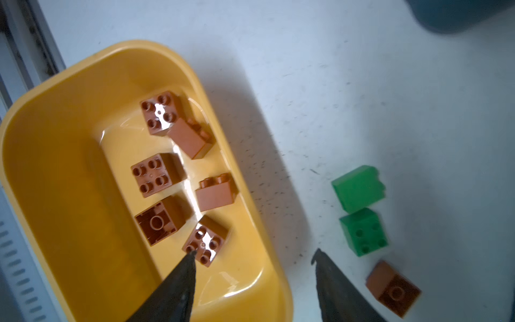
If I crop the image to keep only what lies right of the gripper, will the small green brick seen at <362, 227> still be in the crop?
yes
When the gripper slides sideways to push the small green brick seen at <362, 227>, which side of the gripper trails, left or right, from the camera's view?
left
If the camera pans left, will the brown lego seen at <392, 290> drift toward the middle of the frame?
no
